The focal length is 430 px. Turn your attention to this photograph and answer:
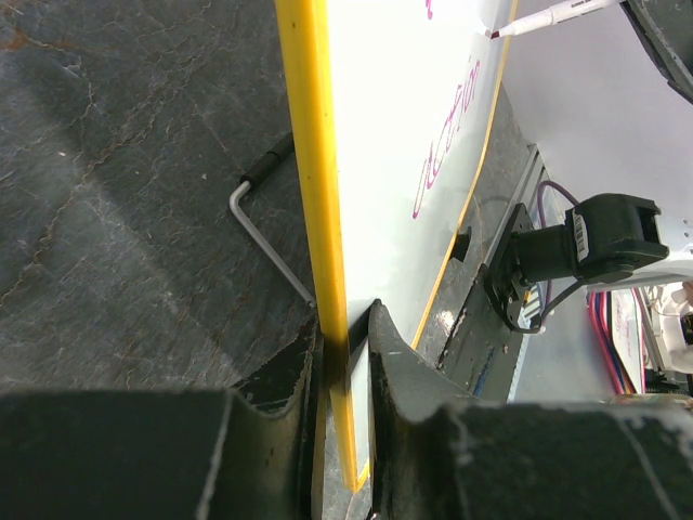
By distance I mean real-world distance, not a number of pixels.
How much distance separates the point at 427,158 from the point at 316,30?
0.346 feet

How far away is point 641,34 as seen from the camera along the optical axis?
246mm

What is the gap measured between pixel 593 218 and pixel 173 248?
0.41 metres

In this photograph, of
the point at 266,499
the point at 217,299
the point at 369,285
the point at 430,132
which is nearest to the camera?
the point at 266,499

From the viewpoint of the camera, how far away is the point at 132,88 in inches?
7.68

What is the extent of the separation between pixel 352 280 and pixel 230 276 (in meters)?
0.12

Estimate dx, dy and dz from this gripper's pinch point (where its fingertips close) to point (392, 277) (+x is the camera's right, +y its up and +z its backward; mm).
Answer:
(17, 13, -11)

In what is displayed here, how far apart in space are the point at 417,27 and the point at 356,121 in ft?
0.15

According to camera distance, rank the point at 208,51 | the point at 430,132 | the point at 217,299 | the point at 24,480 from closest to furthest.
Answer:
the point at 24,480, the point at 430,132, the point at 217,299, the point at 208,51

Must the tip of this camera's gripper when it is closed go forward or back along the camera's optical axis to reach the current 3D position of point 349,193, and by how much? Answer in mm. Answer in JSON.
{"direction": "back", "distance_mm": 56}

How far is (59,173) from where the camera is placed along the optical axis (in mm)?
165

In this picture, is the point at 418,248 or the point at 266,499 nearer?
the point at 266,499

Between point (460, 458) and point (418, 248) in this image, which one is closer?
point (460, 458)

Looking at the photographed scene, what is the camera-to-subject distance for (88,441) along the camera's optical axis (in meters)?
0.03

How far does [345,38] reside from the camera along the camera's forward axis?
7.4 cm

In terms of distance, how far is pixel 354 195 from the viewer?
0.320 ft

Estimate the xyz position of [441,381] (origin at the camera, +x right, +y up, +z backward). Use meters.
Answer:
(0.019, -0.026, -0.092)

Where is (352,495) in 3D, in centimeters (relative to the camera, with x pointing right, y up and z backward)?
(-0.1, -14.0, -25.1)

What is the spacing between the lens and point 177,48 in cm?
21.8

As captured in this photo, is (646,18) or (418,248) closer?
(418,248)

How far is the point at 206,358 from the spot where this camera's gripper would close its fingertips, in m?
0.09

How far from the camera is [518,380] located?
470 millimetres

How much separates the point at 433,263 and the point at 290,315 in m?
0.09

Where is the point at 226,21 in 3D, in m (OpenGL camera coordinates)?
(-0.074, 0.141, -0.247)

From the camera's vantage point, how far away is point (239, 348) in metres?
0.21

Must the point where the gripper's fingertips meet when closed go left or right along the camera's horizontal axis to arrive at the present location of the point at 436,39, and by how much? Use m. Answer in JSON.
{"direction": "right", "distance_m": 0.029}

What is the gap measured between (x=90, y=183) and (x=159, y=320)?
63mm
